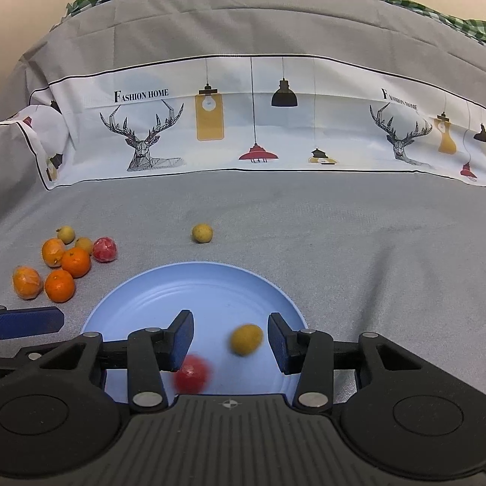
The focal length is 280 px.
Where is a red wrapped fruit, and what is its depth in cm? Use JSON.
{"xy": [105, 249], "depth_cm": 32.7}
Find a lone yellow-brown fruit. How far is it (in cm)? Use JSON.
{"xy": [202, 233], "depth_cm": 35.8}
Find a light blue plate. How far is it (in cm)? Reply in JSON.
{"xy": [196, 289], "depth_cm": 28.9}
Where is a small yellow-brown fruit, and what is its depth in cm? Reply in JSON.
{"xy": [246, 339], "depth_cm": 22.7}
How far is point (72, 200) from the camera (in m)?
0.458
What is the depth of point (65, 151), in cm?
55.1
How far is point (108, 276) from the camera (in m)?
0.318
